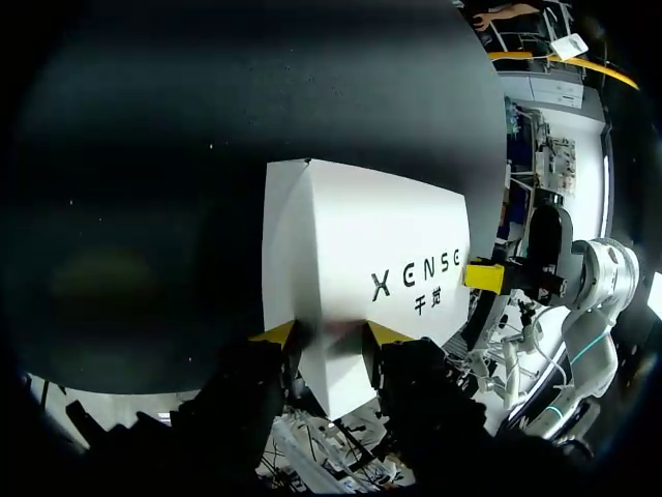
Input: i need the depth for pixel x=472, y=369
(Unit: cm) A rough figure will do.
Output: about 135 centimetres
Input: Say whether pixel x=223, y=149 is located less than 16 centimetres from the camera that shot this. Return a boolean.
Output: true
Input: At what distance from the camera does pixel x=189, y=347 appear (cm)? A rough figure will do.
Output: about 12 centimetres
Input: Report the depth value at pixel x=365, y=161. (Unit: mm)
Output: about 169 millimetres
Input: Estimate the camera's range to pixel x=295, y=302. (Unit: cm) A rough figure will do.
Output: about 10 centimetres
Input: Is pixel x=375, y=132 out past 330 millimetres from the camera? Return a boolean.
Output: false
